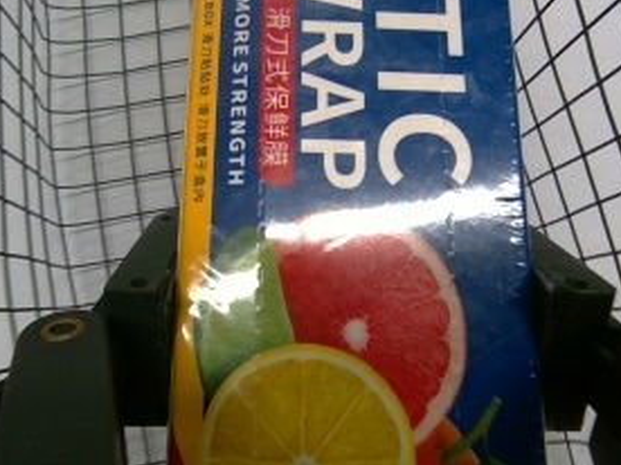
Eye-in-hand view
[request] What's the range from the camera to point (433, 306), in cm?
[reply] Around 7.8cm
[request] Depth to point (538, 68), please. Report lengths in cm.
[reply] Around 17.9cm
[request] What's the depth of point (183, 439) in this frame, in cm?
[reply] Around 7.4cm
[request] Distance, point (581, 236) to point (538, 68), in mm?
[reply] Around 62mm
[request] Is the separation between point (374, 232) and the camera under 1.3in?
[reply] No
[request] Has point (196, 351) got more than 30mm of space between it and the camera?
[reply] Yes
